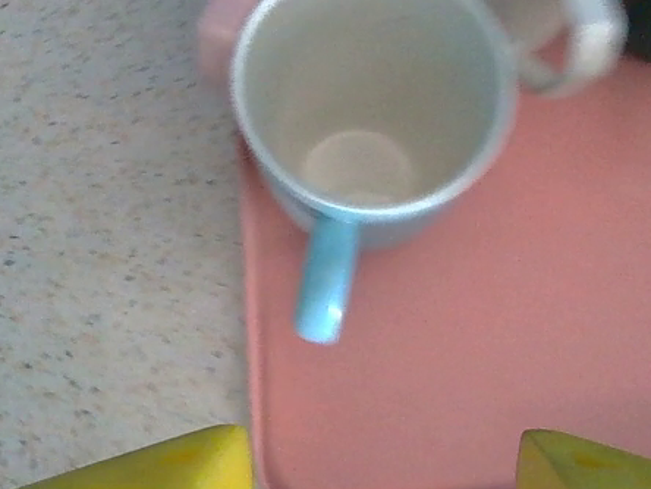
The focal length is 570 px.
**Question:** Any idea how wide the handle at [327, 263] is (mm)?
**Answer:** Something like 14 mm.

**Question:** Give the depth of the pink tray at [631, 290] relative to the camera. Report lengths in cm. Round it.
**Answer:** Around 27 cm.

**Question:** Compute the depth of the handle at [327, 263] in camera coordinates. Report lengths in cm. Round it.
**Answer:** Somewhere near 16 cm.

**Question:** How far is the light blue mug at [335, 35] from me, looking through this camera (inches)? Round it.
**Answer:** Around 8 in.

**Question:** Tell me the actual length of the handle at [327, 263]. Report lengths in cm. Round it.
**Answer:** About 4 cm.

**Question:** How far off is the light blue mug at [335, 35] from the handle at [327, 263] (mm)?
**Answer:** approx 80 mm

